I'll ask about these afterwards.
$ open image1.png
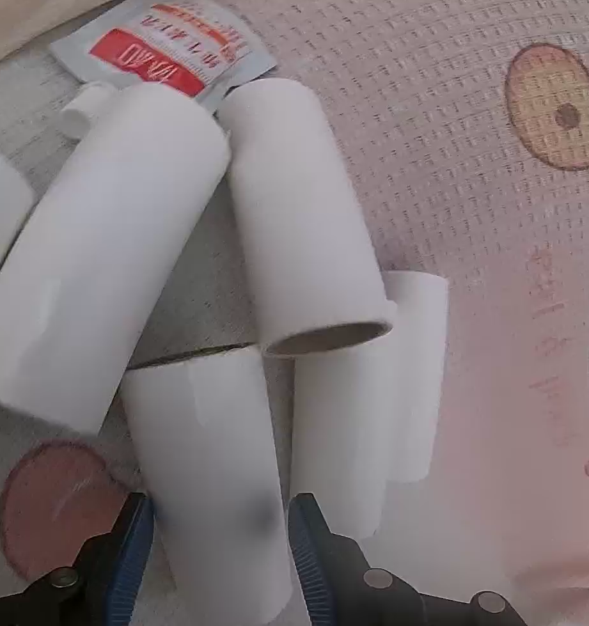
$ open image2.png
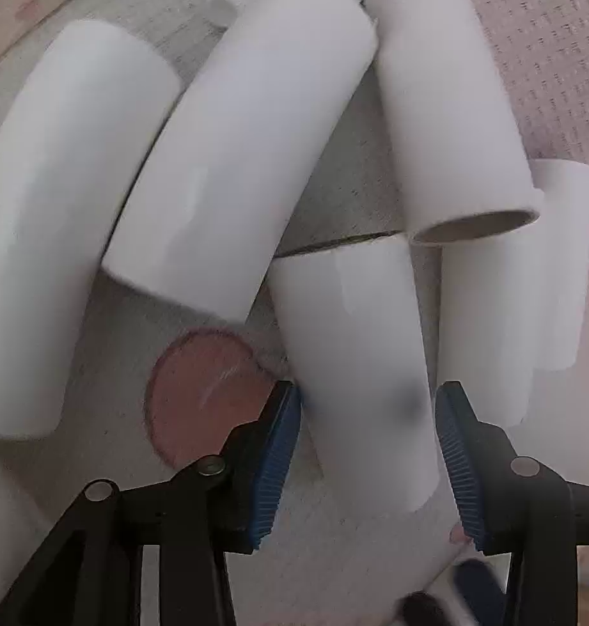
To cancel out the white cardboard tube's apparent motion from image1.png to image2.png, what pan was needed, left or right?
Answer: right
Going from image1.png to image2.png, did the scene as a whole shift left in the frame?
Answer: no
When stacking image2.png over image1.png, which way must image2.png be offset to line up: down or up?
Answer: down
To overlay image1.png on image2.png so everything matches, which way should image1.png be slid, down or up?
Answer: up
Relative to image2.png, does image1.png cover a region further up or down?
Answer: up
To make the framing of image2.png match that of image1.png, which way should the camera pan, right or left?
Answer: right
